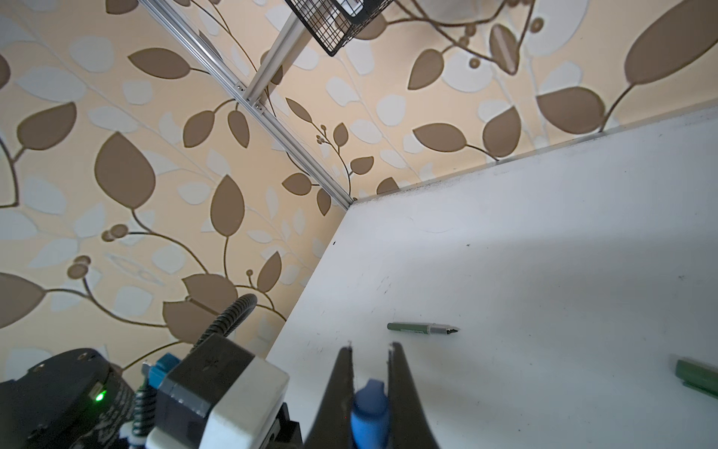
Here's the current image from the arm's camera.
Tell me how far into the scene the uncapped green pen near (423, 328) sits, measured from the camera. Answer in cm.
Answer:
approx. 37.1cm
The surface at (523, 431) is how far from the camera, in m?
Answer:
approx. 0.241m
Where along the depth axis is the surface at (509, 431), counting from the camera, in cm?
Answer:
approx. 24.8cm
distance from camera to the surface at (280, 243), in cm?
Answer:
approx. 75.4cm
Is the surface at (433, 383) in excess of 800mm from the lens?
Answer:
no
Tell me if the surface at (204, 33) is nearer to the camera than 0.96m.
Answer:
yes
